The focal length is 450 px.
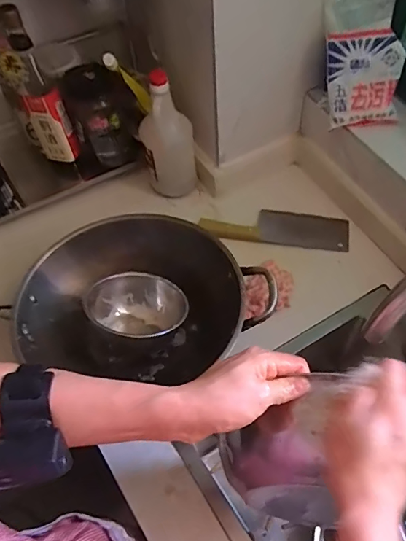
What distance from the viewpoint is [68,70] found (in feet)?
2.774

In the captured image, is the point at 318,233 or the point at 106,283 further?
the point at 318,233

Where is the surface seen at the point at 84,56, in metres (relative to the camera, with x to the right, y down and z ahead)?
(-0.211, -0.382, 0.944)

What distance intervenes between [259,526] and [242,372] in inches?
19.89

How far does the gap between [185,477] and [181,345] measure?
210 millimetres

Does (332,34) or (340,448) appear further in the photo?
(332,34)

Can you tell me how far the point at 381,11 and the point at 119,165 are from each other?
52.0 cm

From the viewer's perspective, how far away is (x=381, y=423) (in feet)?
1.099

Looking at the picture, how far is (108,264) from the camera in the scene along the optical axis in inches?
29.35

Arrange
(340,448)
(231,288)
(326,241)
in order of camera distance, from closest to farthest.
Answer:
(340,448) < (231,288) < (326,241)

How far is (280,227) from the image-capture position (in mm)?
835

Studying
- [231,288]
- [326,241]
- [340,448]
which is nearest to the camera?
[340,448]

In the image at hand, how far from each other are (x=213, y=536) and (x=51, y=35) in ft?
2.782

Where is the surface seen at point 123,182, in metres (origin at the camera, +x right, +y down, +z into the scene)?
(-0.145, -0.156, 0.922)

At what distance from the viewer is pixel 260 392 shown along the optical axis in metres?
0.365

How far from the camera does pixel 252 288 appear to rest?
0.759 m

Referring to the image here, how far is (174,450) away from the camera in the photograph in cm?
61.1

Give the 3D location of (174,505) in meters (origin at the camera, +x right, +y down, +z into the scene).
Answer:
(-0.039, 0.323, 0.579)

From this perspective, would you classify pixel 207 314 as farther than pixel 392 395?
Yes

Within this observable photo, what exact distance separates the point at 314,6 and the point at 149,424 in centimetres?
69.2

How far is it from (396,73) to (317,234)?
0.932ft

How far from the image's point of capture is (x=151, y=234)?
0.743 m

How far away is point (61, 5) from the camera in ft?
2.633
